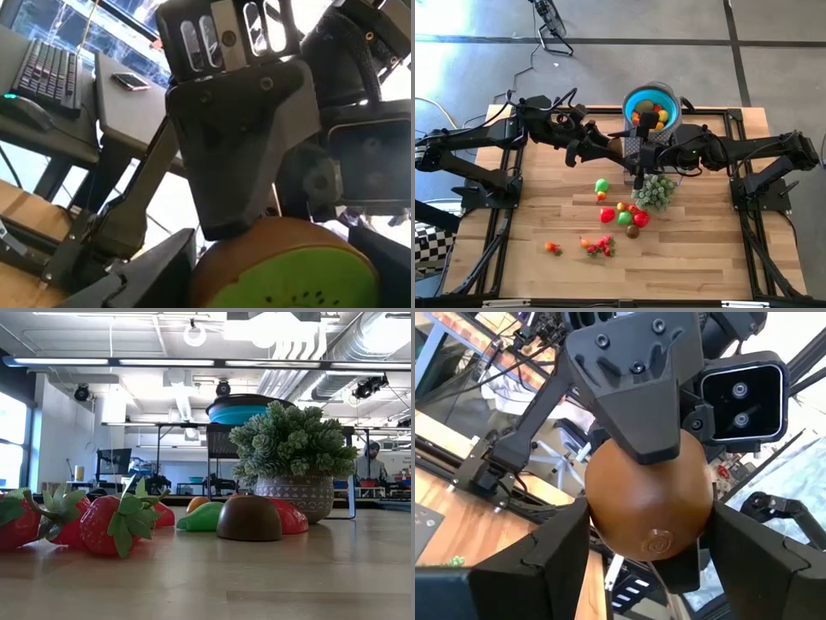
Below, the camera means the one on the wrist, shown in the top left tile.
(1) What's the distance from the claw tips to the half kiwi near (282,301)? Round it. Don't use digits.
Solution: Three centimetres.
